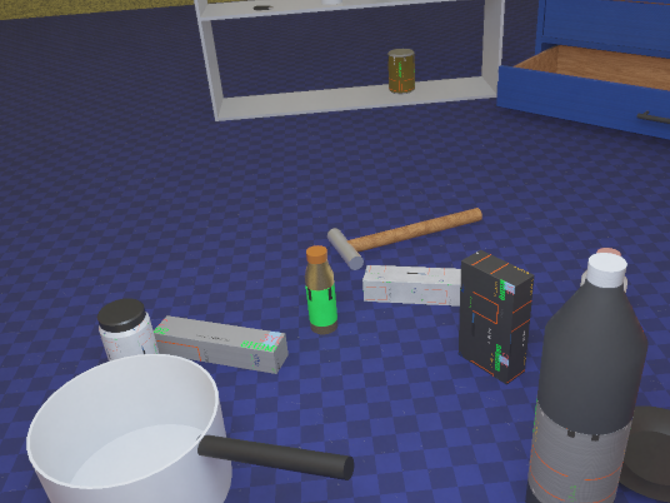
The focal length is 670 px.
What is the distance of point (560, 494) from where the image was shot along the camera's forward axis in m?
0.651

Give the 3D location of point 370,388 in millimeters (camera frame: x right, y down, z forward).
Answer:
(48, 183, 899)

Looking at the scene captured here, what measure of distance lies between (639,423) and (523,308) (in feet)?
0.630

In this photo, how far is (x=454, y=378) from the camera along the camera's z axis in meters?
0.903

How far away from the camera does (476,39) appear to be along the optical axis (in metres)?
2.400

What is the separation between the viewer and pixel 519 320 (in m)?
0.841

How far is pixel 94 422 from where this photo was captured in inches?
32.33

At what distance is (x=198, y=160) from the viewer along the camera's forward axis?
5.327 ft

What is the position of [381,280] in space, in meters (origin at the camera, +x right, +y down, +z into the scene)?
(0.073, 0.046, 1.047)

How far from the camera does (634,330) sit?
1.854ft

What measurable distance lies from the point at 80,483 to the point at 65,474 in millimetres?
21

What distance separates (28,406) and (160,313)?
241 mm

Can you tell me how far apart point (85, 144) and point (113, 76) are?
62.8 centimetres

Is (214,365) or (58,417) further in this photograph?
(214,365)

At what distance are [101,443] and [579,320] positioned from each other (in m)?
0.593

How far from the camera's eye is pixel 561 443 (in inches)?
24.39

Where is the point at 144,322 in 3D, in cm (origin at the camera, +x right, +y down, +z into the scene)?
(-25.0, 9.3, 89.0)

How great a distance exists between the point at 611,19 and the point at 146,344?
1.414 meters

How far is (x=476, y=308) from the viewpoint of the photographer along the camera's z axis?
34.41 inches
